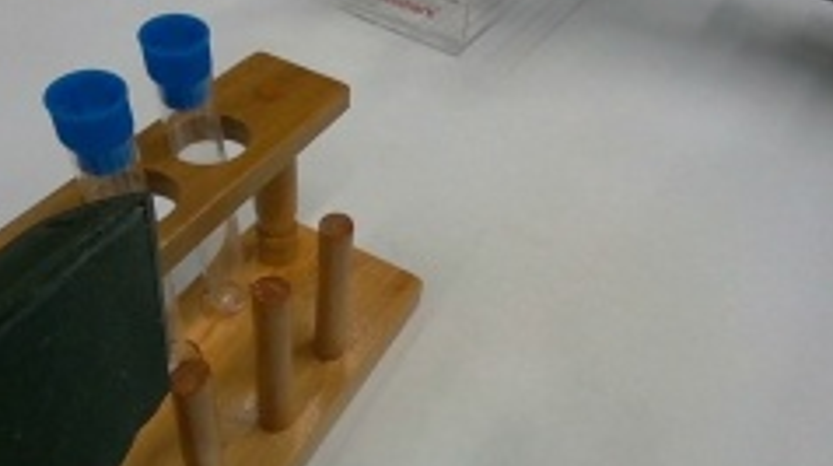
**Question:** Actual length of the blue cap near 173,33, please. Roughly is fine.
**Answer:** 2 cm

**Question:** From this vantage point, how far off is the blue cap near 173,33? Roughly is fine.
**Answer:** 18 cm

